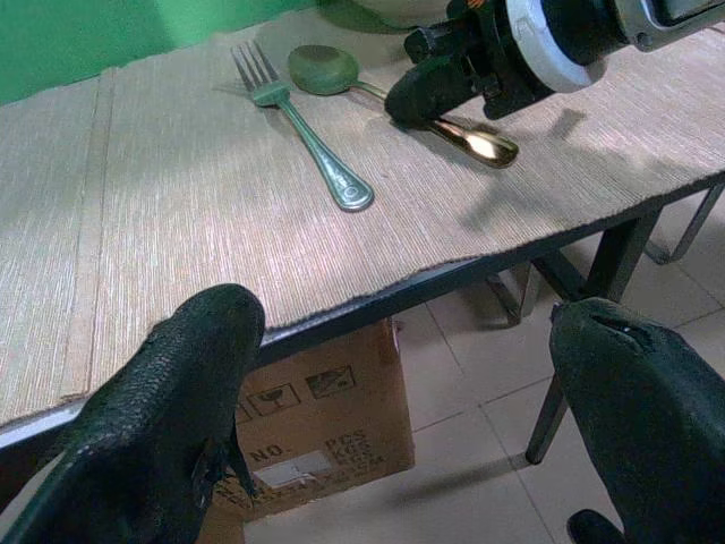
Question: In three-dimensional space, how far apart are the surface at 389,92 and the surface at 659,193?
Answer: 0.152 m

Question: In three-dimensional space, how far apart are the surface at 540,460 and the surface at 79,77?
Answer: 0.797 m

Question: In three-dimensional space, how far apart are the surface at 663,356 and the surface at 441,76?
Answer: 0.187 m

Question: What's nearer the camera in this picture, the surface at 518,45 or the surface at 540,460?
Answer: the surface at 518,45

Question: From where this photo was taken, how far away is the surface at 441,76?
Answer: 0.221 m

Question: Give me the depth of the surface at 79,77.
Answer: 0.390 m

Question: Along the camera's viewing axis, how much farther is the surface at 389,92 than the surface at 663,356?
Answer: 0.198 m

